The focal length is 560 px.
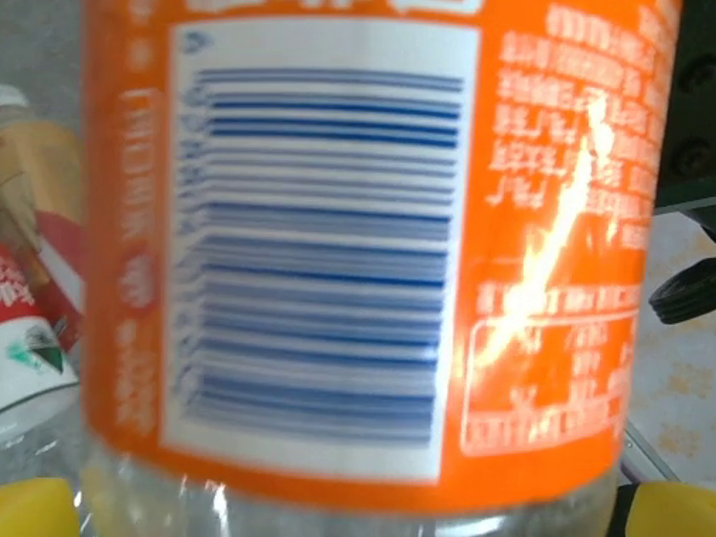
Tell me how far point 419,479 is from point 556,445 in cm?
1.4

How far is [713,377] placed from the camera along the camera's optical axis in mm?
637

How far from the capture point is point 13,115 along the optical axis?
34.1cm

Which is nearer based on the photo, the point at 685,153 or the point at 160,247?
the point at 160,247

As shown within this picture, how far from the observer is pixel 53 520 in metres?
0.084

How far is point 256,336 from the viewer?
0.045m

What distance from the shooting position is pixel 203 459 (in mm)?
47

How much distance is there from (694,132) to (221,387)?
0.293ft

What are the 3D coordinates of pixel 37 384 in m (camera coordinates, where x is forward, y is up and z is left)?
(0.252, -0.054, 0.150)

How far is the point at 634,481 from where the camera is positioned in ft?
2.182

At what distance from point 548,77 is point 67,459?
0.321 metres

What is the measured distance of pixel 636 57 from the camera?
0.171 feet

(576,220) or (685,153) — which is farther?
(685,153)

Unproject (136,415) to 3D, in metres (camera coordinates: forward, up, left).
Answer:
(0.050, -0.014, 0.020)

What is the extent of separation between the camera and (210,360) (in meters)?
0.047

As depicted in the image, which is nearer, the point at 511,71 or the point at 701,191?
the point at 511,71

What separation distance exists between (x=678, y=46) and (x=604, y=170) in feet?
0.225

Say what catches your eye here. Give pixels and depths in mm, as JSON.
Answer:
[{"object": "tan bottle", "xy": [34, 191], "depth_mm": 304}]
